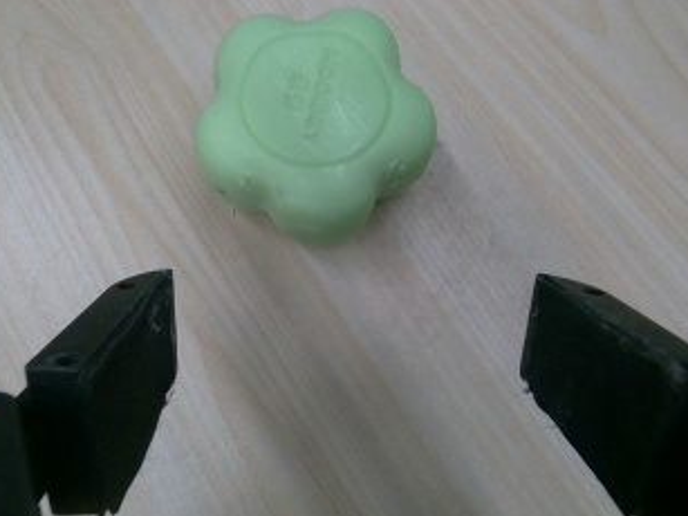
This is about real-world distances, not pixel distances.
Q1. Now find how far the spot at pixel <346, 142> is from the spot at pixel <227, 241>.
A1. Approx. 5.2 cm.

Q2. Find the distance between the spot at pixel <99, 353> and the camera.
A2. Approx. 6.4 cm.

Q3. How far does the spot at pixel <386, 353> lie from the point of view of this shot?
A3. Approx. 15.0 cm.

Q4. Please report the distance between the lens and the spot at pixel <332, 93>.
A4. Approx. 12.5 cm.

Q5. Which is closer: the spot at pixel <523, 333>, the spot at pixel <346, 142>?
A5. The spot at pixel <346, 142>.

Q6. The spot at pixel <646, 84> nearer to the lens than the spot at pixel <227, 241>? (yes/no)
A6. No.

